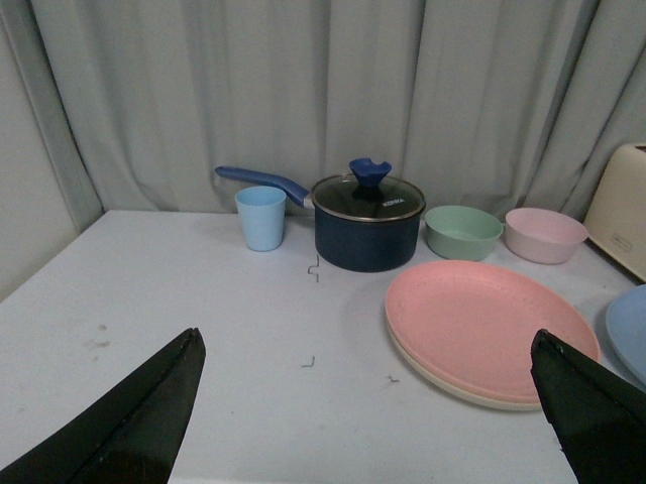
**Question:** If you want to line up with the pink plate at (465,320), is it a left or a right move?
**Answer:** right

**Question:** In the approach direction, what's the distance between the fingertips and the pink plate?
**Answer:** around 29.6 cm

